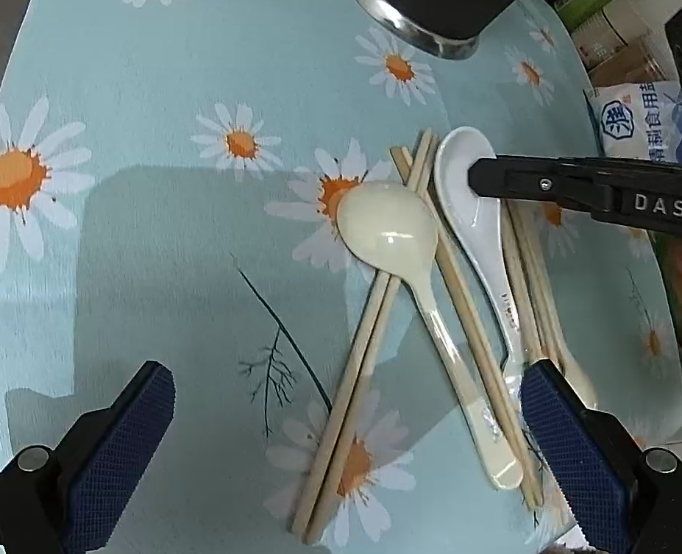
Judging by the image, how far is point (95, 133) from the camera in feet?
0.480

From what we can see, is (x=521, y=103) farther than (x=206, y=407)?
Yes

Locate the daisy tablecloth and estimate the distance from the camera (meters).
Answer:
(173,190), 0.157 meters

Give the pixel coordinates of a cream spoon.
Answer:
(399, 243)

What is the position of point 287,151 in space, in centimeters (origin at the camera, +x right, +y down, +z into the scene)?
(-2.3, -5.3, 18.6)

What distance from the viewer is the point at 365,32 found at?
0.236 metres

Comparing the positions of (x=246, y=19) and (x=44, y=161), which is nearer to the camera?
(x=44, y=161)

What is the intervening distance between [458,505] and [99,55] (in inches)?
9.61

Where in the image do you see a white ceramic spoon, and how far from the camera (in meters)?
(474,223), 0.214 meters

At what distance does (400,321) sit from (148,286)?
101 mm

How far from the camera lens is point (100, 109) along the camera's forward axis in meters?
0.149

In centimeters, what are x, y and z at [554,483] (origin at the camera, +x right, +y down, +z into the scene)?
(11.2, 11.2, 20.6)

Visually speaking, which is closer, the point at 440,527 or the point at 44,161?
the point at 44,161

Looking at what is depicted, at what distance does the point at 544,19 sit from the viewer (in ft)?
1.286

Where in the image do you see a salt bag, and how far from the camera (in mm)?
(641, 118), 330 mm

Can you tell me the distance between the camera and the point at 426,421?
0.593 ft

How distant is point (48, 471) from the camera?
0.217ft

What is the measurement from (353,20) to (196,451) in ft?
0.772

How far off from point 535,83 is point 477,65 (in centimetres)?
7.4

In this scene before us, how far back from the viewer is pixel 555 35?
1.284 feet

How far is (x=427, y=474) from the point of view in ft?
0.568
